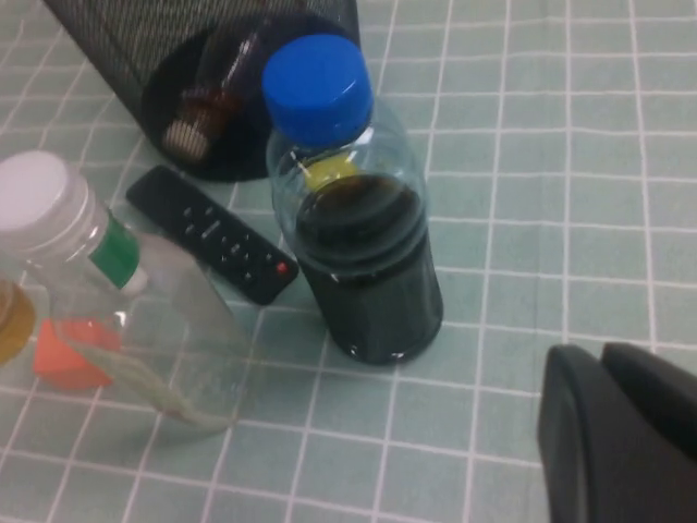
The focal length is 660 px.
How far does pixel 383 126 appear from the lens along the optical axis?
295 millimetres

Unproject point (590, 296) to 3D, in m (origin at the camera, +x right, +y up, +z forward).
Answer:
(0.156, -0.014, 0.426)

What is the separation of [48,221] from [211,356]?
0.14m

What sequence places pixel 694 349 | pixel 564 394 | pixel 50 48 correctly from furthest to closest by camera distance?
pixel 50 48
pixel 694 349
pixel 564 394

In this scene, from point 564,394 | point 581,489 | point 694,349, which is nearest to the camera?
point 581,489

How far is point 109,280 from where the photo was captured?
0.28m

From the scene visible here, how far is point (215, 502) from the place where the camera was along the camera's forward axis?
0.40m

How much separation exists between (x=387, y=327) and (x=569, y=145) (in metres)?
0.22

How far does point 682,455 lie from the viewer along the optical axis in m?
0.08

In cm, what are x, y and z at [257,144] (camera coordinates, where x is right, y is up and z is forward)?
(-6.7, 10.0, 50.2)

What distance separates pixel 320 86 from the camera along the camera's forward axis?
26.7 centimetres

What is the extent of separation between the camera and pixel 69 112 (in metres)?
0.60

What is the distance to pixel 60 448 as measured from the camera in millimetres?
431

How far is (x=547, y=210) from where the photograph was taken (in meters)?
0.46

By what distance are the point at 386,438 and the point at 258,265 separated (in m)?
0.15

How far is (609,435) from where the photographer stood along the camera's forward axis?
0.285ft

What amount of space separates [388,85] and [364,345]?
0.25 metres

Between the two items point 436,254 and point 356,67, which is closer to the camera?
point 356,67

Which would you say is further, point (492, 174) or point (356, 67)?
point (492, 174)

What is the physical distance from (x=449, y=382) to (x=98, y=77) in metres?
0.44

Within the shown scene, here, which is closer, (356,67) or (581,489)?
(581,489)

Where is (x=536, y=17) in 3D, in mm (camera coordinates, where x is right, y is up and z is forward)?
(159, 216, 558)

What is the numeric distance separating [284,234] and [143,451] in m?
0.19
